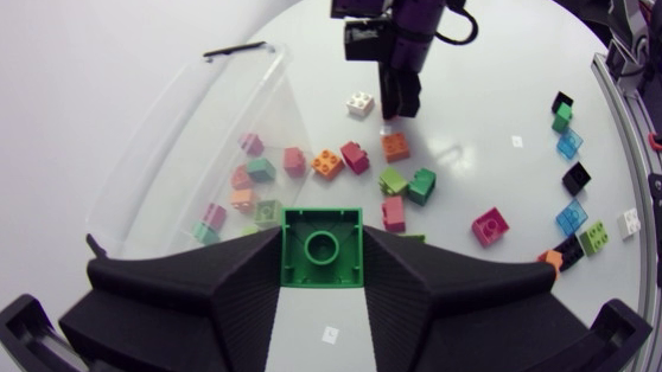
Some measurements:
(1) Find the real distance, not the image one, between point (x=521, y=43) and the green square duplo brick near (x=322, y=249). No need to be exact. Don't use digits.
Solution: Twenty-two inches.
(2) Point (x=204, y=5) — depth? No need to be exact. Don't use digits.
Solution: Twenty-one inches.
(3) Which of point (x=217, y=212) or the green square duplo brick near (x=322, y=249) is the shorter distance from the camera?
Solution: The green square duplo brick near (x=322, y=249).
(4) Looking at this photo, what's the depth of point (x=521, y=43)? No need to be exact. Don't use digits.
Solution: Fifteen inches.
